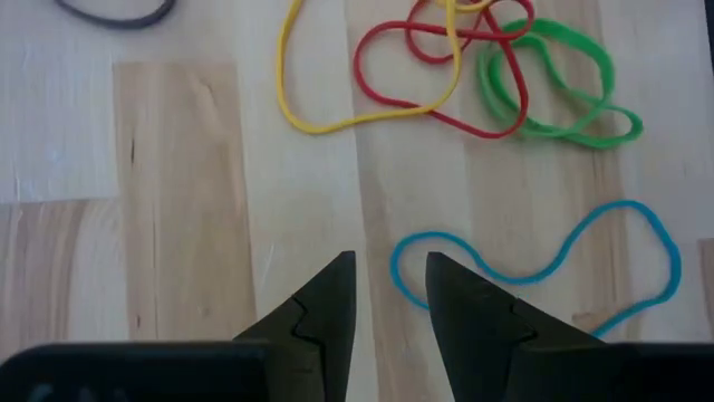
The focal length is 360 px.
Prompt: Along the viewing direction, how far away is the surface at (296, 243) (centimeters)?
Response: 13.8 centimeters

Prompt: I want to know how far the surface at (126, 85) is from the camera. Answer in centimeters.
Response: 12.9 centimeters

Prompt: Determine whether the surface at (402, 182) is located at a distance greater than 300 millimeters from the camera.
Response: no

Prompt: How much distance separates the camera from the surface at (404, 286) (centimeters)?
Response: 14.5 centimeters

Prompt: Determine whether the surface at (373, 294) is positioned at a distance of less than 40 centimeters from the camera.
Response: yes

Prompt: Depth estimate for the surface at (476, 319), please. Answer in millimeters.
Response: 71 millimeters

